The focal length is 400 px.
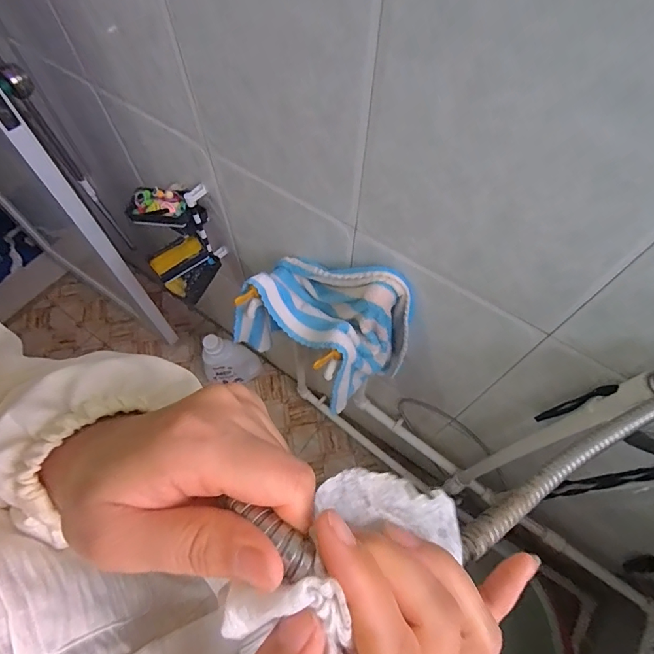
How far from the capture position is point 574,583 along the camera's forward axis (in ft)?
3.413

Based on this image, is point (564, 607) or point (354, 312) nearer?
point (354, 312)

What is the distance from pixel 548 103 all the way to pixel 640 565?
927mm

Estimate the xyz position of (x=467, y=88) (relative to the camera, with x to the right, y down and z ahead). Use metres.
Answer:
(0.120, -0.205, 0.341)

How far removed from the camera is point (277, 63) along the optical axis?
43.7 cm

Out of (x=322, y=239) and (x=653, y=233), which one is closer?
(x=653, y=233)

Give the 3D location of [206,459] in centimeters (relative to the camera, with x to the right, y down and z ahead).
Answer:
(-3.9, 4.3, 12.8)

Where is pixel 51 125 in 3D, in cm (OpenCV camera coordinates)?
(-63.6, -46.5, 91.8)

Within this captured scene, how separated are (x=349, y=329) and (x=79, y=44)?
26.77 inches

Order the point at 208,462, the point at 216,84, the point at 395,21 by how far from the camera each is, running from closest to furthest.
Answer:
the point at 208,462
the point at 395,21
the point at 216,84

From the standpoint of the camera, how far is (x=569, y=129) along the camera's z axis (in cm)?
32.6

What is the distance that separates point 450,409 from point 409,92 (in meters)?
0.631

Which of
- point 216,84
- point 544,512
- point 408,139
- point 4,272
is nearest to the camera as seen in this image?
point 408,139

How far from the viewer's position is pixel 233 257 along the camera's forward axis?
91.1 centimetres

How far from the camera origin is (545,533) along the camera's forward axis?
89.5cm

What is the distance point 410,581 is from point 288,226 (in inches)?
25.10

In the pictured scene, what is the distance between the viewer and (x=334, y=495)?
0.511 ft

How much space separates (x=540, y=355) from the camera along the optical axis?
54.2 cm

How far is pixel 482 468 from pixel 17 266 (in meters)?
1.822

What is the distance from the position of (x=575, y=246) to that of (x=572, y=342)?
14.7cm

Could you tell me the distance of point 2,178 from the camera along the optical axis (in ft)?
4.236

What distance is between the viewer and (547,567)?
1076 millimetres

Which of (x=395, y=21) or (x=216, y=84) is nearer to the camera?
(x=395, y=21)
